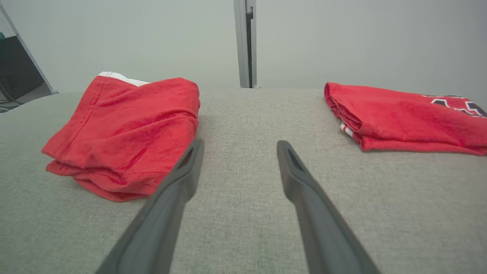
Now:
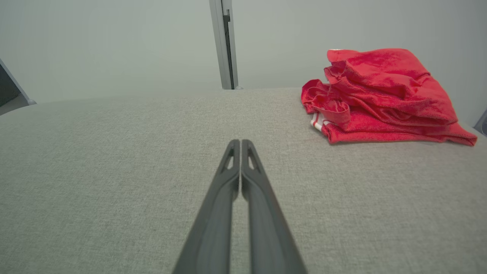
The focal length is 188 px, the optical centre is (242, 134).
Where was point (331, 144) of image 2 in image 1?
[363, 150]
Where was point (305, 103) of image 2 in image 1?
[332, 107]
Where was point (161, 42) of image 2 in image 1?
[183, 37]
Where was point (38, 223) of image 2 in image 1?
[61, 213]
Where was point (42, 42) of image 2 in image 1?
[67, 33]
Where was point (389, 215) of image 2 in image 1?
[428, 232]
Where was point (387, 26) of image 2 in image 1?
[418, 29]
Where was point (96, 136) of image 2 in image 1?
hidden
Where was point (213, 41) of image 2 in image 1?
[234, 38]
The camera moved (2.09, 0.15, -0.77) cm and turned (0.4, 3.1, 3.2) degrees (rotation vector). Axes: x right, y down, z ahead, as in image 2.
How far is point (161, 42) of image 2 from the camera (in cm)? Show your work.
In image 1: (183, 37)
Lens distortion: small
Without the rotation = (183, 37) rotated by (-0.4, -3.1, -3.2) degrees = (166, 41)
Parallax in x = 166 − 161 = 5 px, too small to triangulate
Depth ≈ 64.4 cm
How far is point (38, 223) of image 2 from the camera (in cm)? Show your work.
In image 1: (61, 213)
Lens distortion: too large to triangulate
Depth ≈ 18.2 cm
